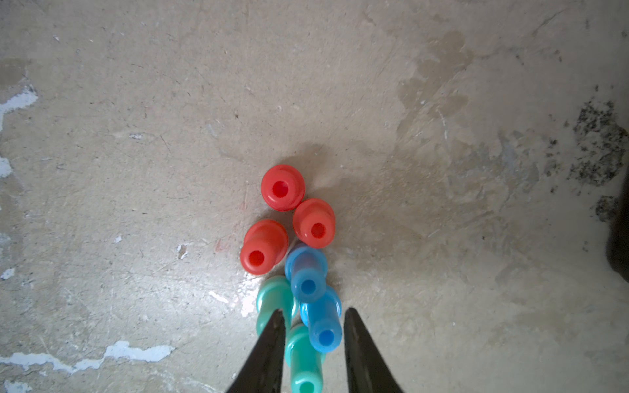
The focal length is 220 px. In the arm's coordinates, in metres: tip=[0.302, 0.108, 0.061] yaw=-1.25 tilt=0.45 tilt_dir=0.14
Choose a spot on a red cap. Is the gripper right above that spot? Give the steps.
Red cap: at (282, 180)
Where the gripper would land: (311, 302)
Error right in the image ≈ -0.015 m
Error up in the image ≈ 0.058 m
Image right, in the arm's axes = (cos(yaw), sin(yaw)) = (cos(-1.25), sin(-1.25)) = (0.315, -0.949)
Image up, in the arm's axes = (-sin(yaw), cos(yaw)) = (0.949, 0.315)
Move = error right × image right + error up × image up = -0.015 × (0.315, -0.949) + 0.058 × (0.949, 0.315) = (0.050, 0.033) m
Target = tip + move = (0.302, 0.108) + (0.050, 0.033) = (0.352, 0.141) m
Distance to move = √(0.050² + 0.033²) = 0.060 m
Lined up (within 0.02 m)? 0.060 ≥ 0.02, so no
